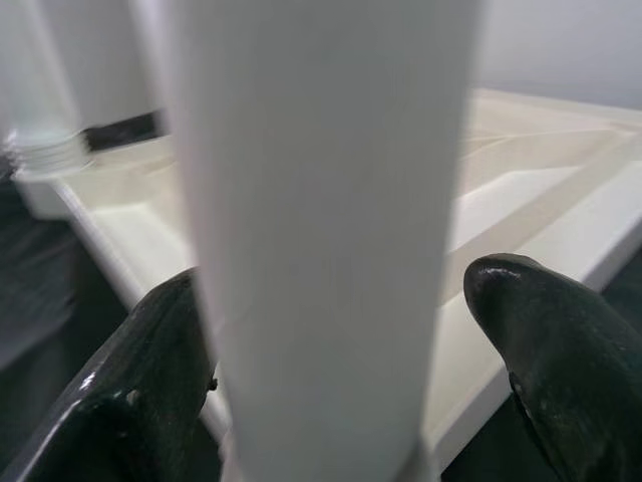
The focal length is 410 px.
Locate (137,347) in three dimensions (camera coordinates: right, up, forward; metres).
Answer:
(-0.028, -0.017, 0.062)

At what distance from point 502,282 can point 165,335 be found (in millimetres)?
65

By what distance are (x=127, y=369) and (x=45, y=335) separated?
214 millimetres

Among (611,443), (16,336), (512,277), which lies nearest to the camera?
(611,443)

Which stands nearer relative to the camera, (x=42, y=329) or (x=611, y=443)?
(x=611, y=443)

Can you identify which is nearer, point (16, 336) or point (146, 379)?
point (146, 379)

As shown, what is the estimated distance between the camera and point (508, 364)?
0.082m

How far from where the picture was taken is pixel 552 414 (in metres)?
0.067

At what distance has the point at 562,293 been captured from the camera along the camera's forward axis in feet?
0.232

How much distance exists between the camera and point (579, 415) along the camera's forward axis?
0.204 ft

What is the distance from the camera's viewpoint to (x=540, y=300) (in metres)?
0.072

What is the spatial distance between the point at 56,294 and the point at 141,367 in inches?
9.53

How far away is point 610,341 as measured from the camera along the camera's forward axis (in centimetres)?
6.0

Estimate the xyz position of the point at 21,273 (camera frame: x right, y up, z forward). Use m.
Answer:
(-0.209, -0.026, 0.281)

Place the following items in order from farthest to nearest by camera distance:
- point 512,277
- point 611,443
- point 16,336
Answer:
point 16,336 → point 512,277 → point 611,443

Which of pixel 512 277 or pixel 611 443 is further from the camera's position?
pixel 512 277

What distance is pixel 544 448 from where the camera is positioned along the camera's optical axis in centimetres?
7.2

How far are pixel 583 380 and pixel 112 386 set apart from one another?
7.0cm

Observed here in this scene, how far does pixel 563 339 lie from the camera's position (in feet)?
0.216

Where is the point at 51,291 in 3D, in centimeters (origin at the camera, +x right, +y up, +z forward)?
(-17.3, -3.6, 26.0)

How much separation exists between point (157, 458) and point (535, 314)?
0.067m

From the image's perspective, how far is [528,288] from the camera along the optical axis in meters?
0.076
